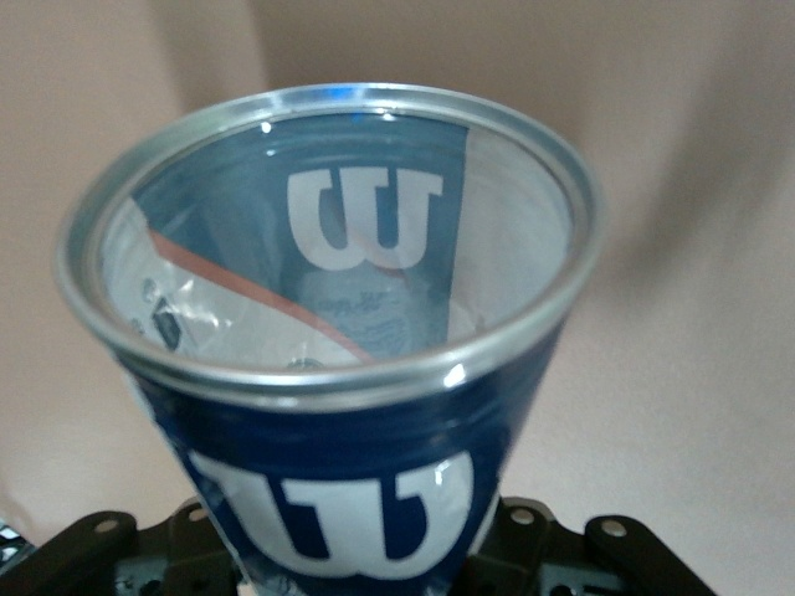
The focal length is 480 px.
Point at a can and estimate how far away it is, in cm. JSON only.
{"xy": [329, 276], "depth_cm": 13.4}
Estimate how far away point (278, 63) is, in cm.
11.2
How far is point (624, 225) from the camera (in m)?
0.121
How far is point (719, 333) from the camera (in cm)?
13.9
